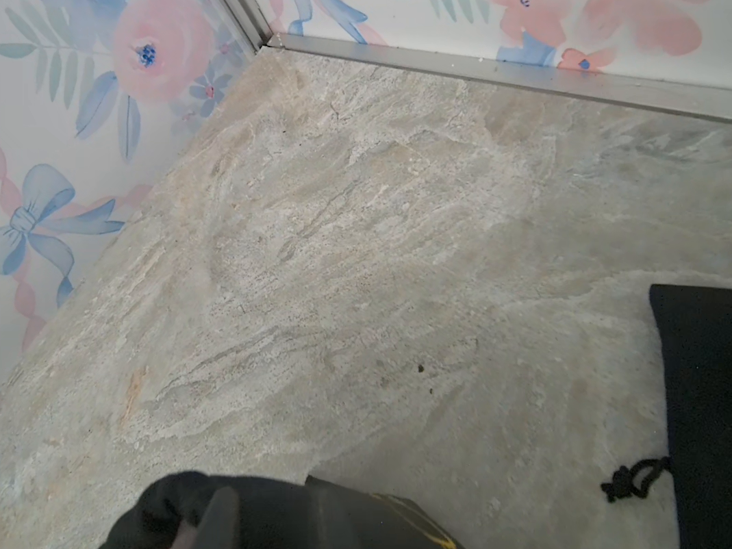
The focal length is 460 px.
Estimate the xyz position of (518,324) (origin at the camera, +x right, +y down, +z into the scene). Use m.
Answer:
(0.090, 0.028, 0.310)

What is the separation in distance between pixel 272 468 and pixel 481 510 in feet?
0.441

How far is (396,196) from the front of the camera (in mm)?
392

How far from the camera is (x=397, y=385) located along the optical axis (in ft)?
1.037

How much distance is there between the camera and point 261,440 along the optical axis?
1.082 feet

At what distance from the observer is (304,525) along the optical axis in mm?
114

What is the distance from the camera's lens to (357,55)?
1.642 ft

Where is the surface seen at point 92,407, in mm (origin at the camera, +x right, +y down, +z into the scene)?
(-261, 119, 401)

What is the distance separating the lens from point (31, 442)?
410 mm

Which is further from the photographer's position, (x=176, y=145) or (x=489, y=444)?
(x=176, y=145)

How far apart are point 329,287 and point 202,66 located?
405mm

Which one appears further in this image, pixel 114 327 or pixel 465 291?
pixel 114 327

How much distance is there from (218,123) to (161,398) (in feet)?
1.063

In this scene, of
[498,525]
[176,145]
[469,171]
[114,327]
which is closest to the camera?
[498,525]

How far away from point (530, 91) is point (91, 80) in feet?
1.573

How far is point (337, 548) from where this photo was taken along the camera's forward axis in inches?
3.03

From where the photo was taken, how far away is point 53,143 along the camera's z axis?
1.625ft

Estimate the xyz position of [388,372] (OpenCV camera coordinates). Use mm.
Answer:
(11, 61, 322)

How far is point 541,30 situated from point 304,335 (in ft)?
0.907

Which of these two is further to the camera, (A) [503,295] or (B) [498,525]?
(A) [503,295]

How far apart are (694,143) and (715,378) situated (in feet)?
0.485

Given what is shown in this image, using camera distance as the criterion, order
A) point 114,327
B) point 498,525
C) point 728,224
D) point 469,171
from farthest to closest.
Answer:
point 114,327, point 469,171, point 728,224, point 498,525

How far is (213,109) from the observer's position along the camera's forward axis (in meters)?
0.625
